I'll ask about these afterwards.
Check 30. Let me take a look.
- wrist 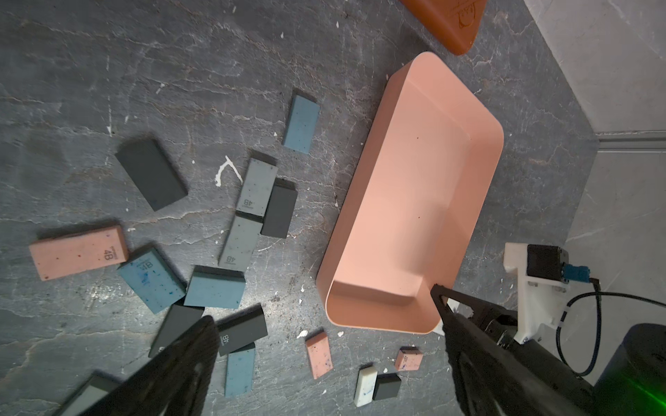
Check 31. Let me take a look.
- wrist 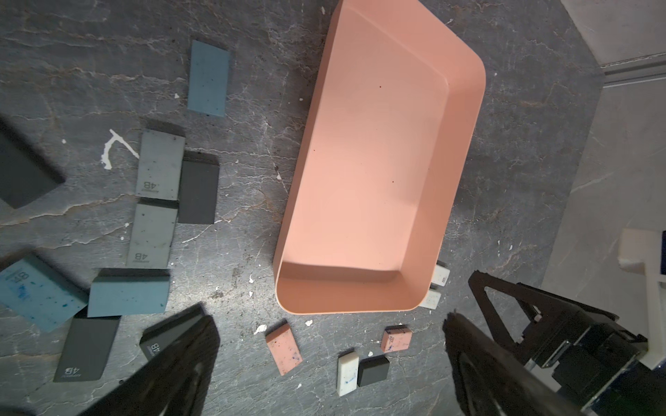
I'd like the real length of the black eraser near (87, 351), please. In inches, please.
1.7 inches

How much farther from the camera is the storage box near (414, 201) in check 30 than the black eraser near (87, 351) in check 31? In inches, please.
5.4 inches

